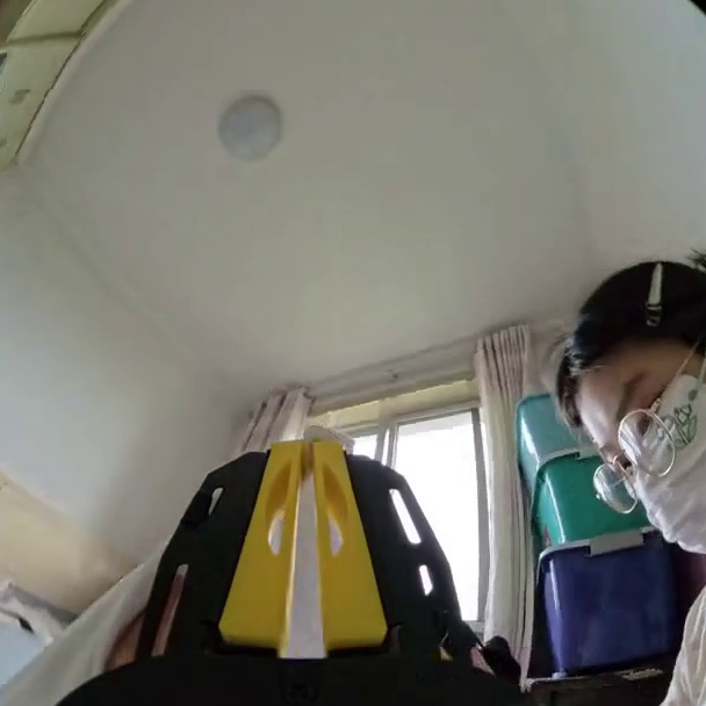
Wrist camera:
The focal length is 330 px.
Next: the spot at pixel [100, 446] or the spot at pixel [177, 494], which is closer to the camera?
spot at pixel [100, 446]
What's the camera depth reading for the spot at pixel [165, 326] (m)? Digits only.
3.20
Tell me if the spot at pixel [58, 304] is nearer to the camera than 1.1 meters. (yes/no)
no
